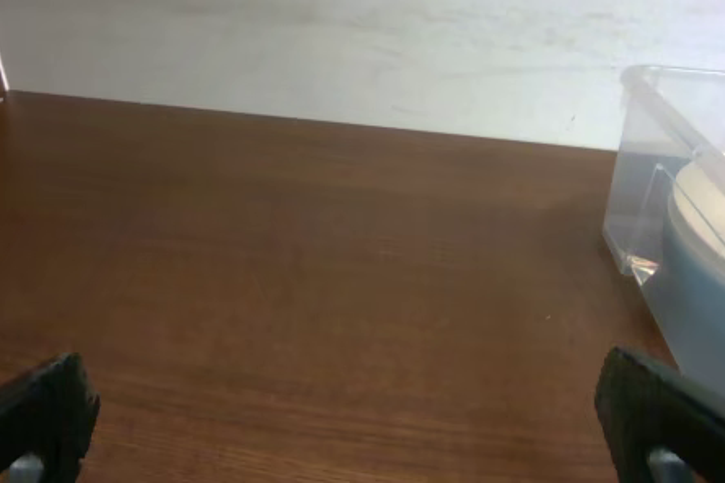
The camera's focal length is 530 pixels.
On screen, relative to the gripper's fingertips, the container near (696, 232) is higher.
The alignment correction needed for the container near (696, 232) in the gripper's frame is 20.4 cm right and 8.7 cm down.
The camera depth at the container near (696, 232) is 31.0 cm.
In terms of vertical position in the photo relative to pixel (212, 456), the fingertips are further up.
